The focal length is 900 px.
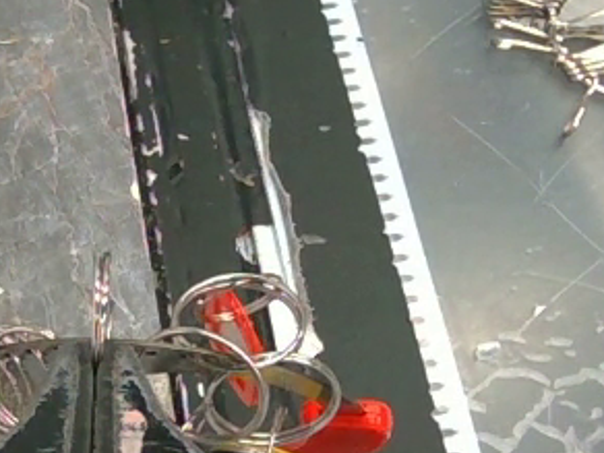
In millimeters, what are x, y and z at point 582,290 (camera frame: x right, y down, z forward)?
(127, 30, 454)

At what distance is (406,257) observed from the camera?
17.93 inches

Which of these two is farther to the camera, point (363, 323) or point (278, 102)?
point (278, 102)

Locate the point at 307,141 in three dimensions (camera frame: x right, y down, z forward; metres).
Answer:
(0.000, -0.044, 0.476)

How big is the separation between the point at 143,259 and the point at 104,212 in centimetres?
3.4

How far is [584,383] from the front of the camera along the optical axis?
0.436 metres

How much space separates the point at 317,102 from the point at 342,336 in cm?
12.8

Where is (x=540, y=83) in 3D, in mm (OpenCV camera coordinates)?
(119, -73, 500)

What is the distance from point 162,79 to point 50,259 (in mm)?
119

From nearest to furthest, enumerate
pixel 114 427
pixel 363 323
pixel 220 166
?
pixel 114 427
pixel 363 323
pixel 220 166

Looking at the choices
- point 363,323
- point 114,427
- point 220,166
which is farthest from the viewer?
point 220,166

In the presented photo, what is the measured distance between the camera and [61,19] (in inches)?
19.74

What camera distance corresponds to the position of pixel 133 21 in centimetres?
50.3

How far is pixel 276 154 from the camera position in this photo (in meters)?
0.472

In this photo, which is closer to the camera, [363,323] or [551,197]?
[363,323]

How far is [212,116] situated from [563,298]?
19.3cm

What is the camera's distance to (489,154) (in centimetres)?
48.1

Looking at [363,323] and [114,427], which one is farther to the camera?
[363,323]

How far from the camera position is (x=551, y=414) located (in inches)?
16.86

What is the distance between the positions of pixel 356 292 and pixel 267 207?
0.201ft

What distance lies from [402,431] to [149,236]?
15.3 centimetres

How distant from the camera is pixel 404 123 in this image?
48.5 cm

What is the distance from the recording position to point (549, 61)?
50.6 centimetres
